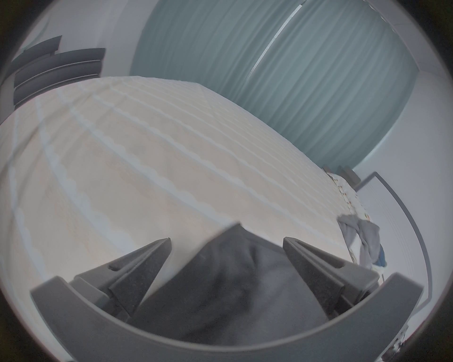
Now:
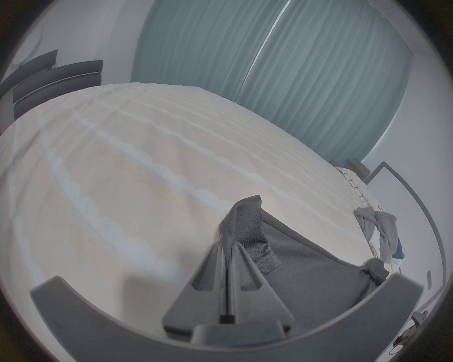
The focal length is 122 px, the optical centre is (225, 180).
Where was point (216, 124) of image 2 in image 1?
[207, 126]
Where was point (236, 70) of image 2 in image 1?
[236, 69]
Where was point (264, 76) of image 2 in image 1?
[264, 77]
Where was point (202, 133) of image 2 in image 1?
[191, 136]
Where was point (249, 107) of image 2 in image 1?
[247, 106]
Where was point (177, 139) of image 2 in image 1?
[167, 141]
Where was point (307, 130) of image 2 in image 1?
[302, 134]
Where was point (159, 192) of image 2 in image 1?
[145, 192]
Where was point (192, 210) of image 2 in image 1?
[172, 210]
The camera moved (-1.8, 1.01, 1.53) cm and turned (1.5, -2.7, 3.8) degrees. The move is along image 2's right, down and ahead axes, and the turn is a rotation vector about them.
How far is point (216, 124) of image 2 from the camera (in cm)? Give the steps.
Same point in image 1: (207, 126)
Lens distortion: small
With the camera's turn undone = (207, 126) rotated by (-1.5, 2.7, -3.8) degrees = (210, 131)
Disparity in y = 131 - 124 = 7 px, too small to triangulate
Estimated depth: about 28.8 cm
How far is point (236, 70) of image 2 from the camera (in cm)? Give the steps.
Same point in image 1: (236, 69)
Lens distortion: too large to triangulate
Estimated depth: about 93.5 cm
